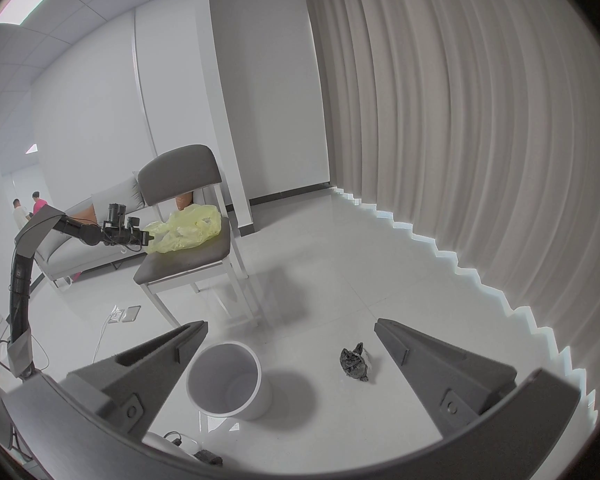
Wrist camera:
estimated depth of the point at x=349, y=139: 5.4 feet
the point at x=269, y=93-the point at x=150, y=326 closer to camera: the point at x=150, y=326
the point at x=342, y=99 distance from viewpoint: 4.9 feet
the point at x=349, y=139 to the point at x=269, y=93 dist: 3.4 feet
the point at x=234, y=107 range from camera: 5.2 feet
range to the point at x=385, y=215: 5.0 feet
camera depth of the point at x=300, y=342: 2.3 feet
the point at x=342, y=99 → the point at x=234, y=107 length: 3.7 feet
